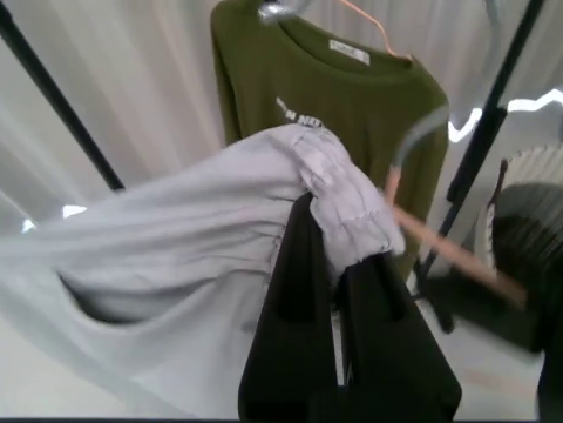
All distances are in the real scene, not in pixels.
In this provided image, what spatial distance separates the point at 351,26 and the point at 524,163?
0.686 meters

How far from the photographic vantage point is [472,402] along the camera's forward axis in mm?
1063

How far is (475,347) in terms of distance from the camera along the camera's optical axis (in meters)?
1.156

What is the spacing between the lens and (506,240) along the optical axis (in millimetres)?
1306

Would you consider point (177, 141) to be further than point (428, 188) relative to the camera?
Yes

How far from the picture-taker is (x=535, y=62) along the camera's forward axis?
157.6 cm

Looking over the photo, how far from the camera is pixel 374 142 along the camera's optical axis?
1.838 feet

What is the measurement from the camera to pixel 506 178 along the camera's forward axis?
1068 mm

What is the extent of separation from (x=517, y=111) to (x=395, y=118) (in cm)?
162.8

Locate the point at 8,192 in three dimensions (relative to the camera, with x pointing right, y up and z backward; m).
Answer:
(-1.016, 0.072, -1.420)

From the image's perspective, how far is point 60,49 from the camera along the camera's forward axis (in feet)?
3.599

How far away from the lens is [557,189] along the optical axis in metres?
1.145

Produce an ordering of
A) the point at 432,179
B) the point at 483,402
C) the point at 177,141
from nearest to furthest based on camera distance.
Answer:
the point at 432,179, the point at 483,402, the point at 177,141

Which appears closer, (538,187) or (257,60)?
(257,60)

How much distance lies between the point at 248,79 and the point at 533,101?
5.717ft

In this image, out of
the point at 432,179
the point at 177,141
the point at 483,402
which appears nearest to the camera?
the point at 432,179

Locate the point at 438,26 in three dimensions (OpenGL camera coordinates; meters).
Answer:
(0.564, 0.666, -1.337)

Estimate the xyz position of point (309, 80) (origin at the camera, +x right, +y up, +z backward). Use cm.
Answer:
(4.1, 19.3, -55.9)

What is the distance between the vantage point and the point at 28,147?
131.8 centimetres

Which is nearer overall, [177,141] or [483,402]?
[483,402]

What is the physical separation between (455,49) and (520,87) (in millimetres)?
465

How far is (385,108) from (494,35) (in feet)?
4.133

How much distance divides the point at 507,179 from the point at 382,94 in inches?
30.91
